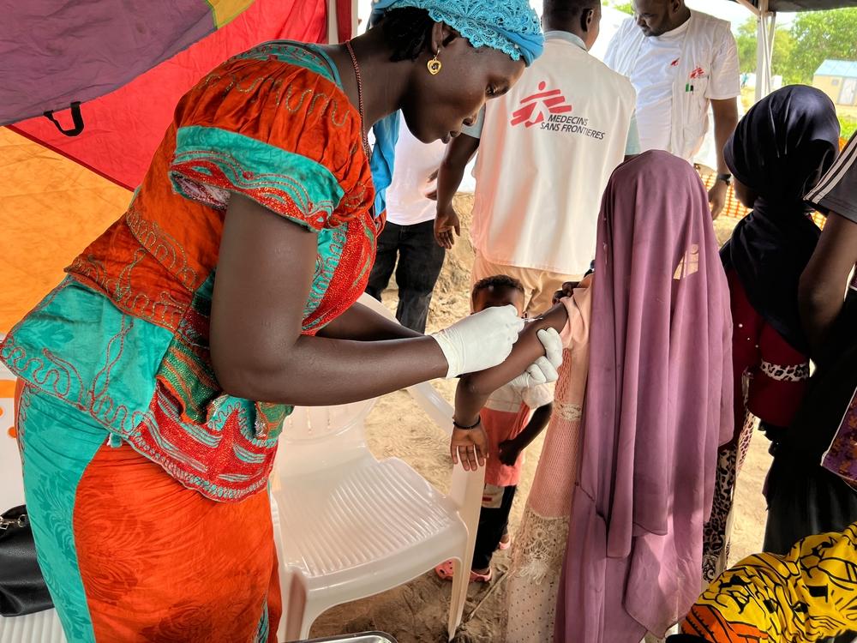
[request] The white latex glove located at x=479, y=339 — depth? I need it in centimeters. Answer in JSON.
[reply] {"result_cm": 188.7}
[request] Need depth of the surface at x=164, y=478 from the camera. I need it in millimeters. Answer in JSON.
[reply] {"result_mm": 1695}
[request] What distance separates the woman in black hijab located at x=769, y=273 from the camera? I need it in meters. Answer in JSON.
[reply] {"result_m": 2.430}
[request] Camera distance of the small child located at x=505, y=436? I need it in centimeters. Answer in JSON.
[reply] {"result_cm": 284.8}
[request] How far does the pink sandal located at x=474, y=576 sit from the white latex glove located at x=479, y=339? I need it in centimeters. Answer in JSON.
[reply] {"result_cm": 137.2}
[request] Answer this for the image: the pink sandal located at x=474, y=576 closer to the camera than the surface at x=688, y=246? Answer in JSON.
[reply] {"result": false}
